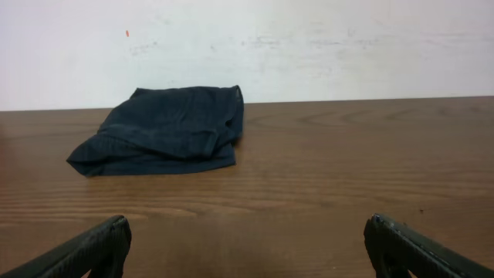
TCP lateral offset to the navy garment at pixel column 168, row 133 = Left by 122 millimetres.
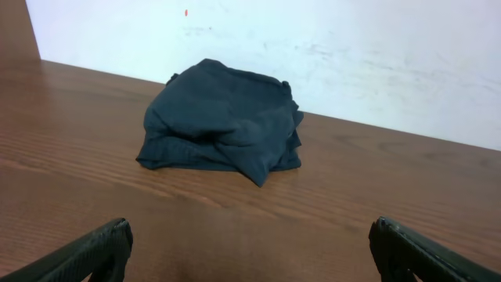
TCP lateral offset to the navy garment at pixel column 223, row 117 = Left by 41 millimetres.
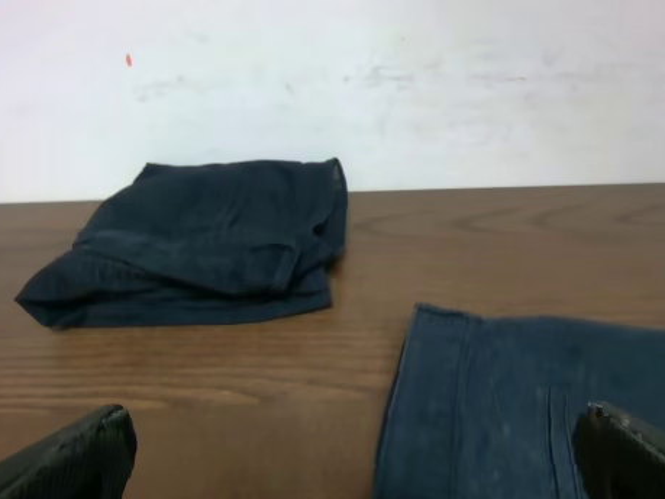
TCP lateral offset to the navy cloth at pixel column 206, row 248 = Left by 122 millimetres.
